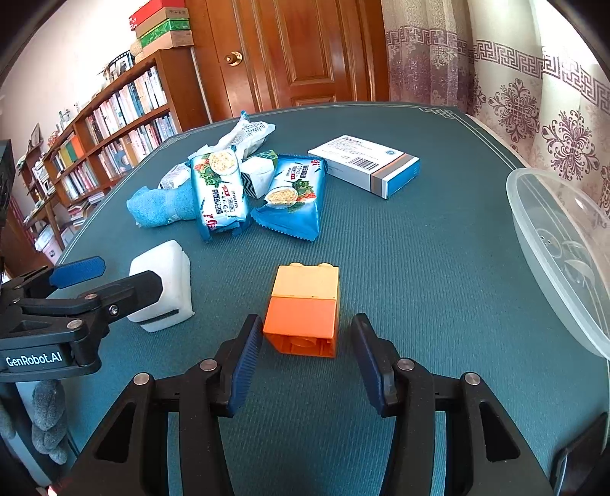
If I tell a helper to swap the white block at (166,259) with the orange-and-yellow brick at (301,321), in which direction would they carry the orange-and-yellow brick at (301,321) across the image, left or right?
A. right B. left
B. left

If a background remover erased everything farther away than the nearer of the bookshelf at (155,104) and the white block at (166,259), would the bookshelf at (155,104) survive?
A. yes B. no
B. no

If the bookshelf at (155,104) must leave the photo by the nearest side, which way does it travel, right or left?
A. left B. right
A. left

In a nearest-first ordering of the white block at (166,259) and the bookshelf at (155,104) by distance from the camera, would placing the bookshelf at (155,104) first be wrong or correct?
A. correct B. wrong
B. wrong

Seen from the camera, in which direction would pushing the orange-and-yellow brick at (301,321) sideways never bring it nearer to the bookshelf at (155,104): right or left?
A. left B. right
B. right

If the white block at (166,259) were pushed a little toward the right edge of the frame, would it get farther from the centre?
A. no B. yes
A. no

